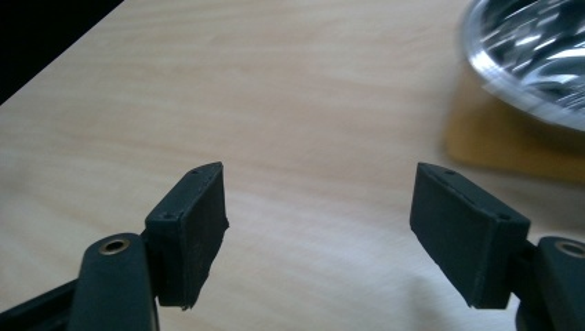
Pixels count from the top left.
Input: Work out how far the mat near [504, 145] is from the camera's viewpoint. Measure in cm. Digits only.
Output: 15.9
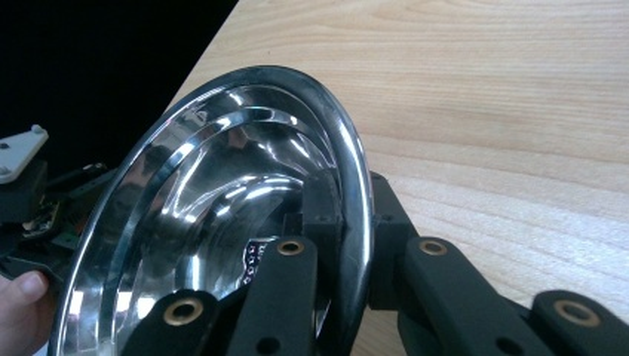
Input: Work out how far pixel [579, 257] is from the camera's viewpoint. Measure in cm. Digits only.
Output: 10.7
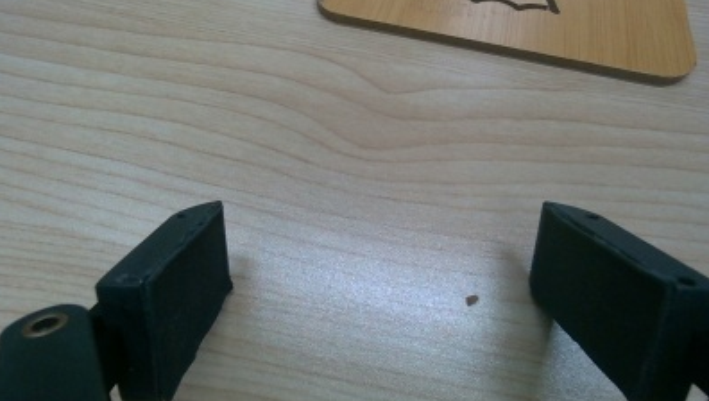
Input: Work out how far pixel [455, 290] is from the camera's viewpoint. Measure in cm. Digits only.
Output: 10.3
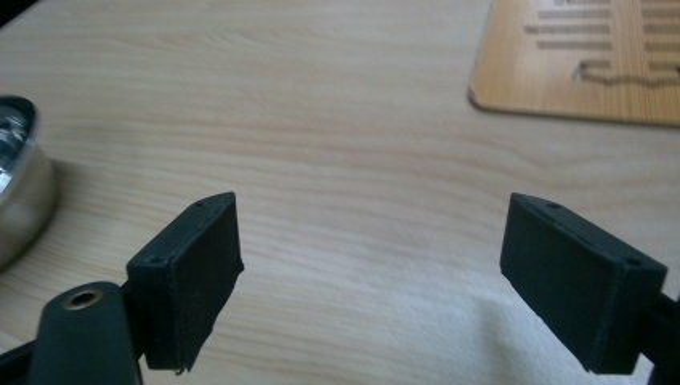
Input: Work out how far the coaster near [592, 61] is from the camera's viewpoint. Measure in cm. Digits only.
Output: 17.8
